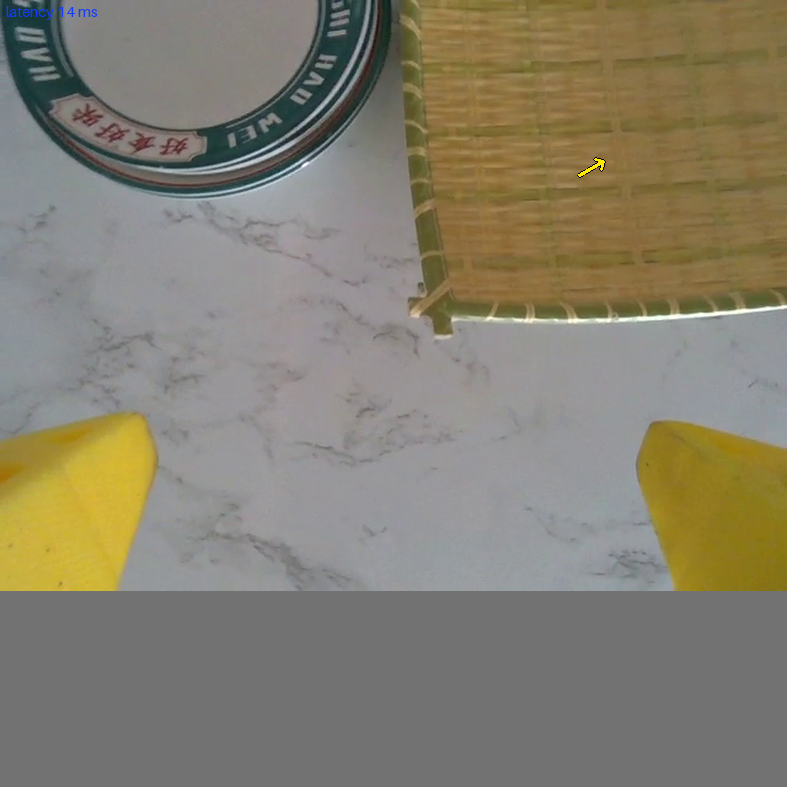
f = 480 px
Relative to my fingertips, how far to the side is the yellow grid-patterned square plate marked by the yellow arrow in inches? Right: 4.2 inches
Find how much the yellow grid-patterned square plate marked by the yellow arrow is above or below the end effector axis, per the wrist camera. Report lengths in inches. Up: 0.4 inches
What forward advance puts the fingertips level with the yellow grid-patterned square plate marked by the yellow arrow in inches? 7.2 inches
